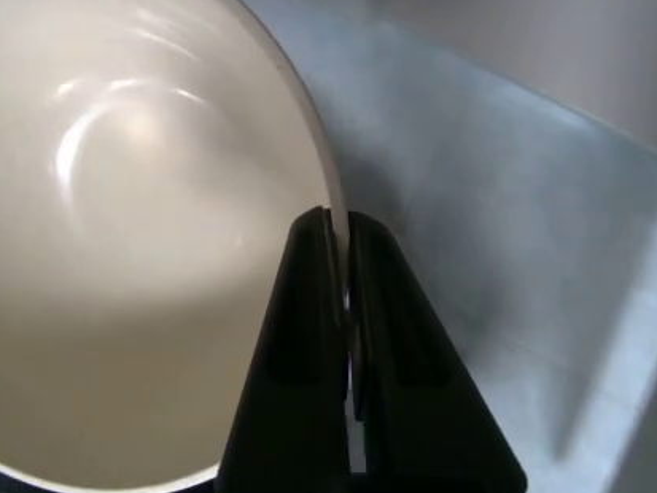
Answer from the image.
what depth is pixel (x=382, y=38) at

62 cm

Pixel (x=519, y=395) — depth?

65 cm

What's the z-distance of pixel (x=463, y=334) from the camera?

65 cm

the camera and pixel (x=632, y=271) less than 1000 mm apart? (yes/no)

Yes

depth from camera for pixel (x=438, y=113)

62 cm

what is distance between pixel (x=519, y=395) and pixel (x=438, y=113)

35 cm

